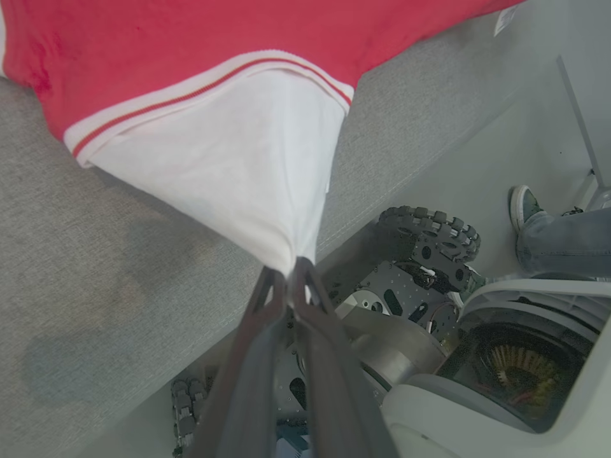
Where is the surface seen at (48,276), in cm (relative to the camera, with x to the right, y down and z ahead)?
(-13.8, 2.5, 15.9)

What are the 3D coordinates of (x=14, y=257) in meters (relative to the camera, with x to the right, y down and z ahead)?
(-0.149, 0.015, 0.150)

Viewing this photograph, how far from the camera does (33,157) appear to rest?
0.509 ft

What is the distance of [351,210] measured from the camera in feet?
0.858

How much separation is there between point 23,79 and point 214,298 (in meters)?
0.156

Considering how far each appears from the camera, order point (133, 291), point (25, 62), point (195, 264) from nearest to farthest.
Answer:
1. point (25, 62)
2. point (133, 291)
3. point (195, 264)

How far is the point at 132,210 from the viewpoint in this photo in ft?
0.598

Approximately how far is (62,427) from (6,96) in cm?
18.2

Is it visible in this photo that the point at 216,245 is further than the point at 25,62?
Yes

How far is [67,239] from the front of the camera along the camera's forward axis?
16.4 centimetres

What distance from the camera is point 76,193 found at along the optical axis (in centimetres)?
16.6

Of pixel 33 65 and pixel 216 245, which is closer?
pixel 33 65

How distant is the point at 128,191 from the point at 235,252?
7.7 cm

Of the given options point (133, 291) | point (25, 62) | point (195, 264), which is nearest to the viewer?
point (25, 62)

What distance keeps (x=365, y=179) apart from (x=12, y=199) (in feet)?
0.765

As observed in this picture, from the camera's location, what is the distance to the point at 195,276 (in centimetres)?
20.5

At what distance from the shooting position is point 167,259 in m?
0.195

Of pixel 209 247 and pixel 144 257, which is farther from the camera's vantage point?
pixel 209 247

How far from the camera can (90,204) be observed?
170mm

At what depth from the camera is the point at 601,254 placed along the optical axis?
2.357 ft

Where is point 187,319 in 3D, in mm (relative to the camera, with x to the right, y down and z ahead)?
(-78, 60, 201)

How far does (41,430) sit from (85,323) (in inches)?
2.49

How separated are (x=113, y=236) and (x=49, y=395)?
9.5 centimetres
